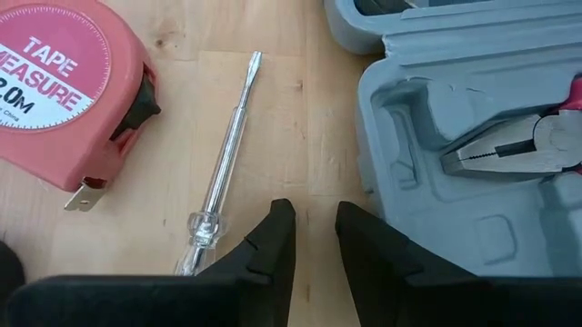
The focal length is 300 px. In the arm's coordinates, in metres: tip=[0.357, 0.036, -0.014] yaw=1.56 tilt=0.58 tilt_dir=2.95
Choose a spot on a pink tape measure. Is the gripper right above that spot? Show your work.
Pink tape measure: pixel (77, 73)
Where the gripper would land: (320, 218)
Offset right in the picture ≈ -0.078 m
Offset up in the picture ≈ 0.042 m
Picture right, in the arm's axes = (cos(yaw), sin(yaw)) = (cos(1.56), sin(1.56)) = (0.011, 1.000)
Picture up, in the arm's axes = (-sin(yaw), cos(yaw)) = (-1.000, 0.011)
Move = offset right × picture right + offset up × picture up = -0.078 × (0.011, 1.000) + 0.042 × (-1.000, 0.011) = (-0.043, -0.078) m
New position = tip + move = (0.357, 0.036) + (-0.043, -0.078) = (0.314, -0.042) m
Length of the move = √((-0.043)² + (-0.078)²) = 0.089 m
Lined up (within 0.02 m)? 0.089 ≥ 0.02, so no
